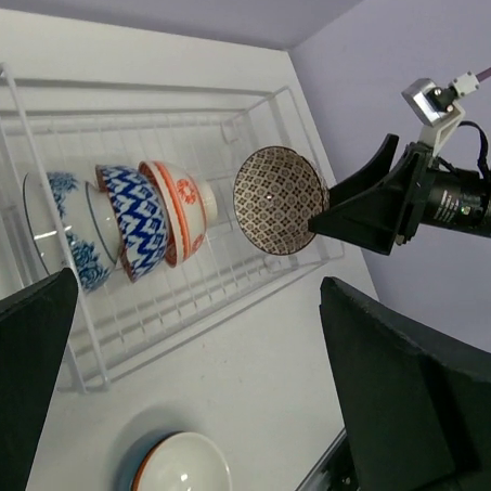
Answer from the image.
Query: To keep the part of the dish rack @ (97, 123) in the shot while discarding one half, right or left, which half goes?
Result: right
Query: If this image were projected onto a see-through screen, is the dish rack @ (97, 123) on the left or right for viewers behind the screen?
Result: right
